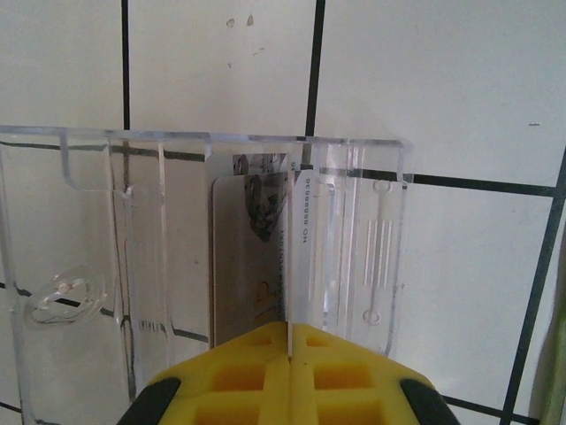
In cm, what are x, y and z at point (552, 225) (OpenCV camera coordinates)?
(10.5, 0.4, 13.5)

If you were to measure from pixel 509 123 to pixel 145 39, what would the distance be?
0.553 feet

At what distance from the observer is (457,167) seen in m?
0.141

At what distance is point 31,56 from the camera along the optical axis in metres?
0.196

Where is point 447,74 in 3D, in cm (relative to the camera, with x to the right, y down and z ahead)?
(6.5, -5.5, 13.6)

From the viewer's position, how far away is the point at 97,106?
0.188 metres

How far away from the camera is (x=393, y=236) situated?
153 mm

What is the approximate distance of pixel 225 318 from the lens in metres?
0.101

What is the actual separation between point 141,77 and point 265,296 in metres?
0.132

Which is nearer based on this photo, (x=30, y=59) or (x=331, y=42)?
(x=331, y=42)

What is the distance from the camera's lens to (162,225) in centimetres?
18.8

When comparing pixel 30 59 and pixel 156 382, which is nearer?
pixel 156 382

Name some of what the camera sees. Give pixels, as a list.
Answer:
- clear plastic tray (89, 222)
- thin white credit card (296, 257)

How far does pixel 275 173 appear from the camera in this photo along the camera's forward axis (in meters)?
0.120

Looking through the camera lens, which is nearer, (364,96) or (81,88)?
(364,96)

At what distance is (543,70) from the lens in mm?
127

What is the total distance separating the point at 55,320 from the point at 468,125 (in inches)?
10.36

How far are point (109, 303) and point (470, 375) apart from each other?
0.650 feet
